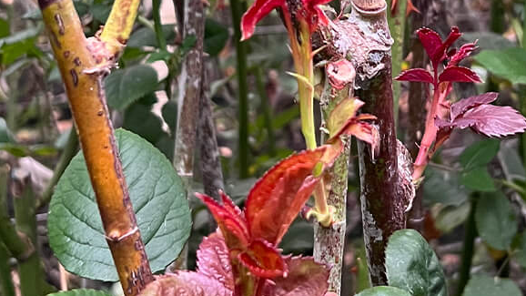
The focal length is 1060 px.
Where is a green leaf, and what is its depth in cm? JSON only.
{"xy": [146, 203], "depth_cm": 46.2}
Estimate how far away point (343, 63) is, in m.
0.384
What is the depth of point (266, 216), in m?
0.344
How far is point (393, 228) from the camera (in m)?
0.466
